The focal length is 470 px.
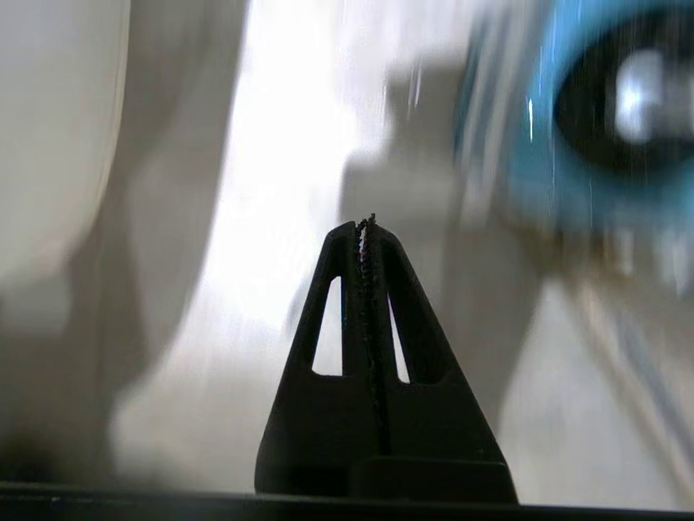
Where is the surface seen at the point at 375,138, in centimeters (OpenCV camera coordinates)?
(2.1, -9.2, 35.5)

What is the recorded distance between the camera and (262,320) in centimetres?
40.9

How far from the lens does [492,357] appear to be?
1.362 ft

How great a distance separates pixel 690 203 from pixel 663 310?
0.620 feet

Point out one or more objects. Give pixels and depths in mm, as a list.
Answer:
- holder (644,180): 192 mm

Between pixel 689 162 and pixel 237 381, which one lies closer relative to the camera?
pixel 689 162

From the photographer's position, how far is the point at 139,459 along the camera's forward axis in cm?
46.6

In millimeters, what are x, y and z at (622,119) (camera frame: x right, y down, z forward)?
(106, -55, 186)

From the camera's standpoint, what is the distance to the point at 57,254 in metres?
0.384

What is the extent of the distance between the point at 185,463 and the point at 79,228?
26.1 centimetres

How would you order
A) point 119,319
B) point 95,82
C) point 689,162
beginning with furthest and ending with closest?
point 119,319
point 95,82
point 689,162

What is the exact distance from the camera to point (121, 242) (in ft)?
1.254

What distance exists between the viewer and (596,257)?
320 millimetres

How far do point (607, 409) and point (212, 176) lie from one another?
1.304 feet

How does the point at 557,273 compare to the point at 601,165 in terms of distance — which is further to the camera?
the point at 557,273

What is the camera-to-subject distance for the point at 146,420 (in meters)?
0.450

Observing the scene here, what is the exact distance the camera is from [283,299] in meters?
0.402

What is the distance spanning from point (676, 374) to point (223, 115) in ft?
1.298
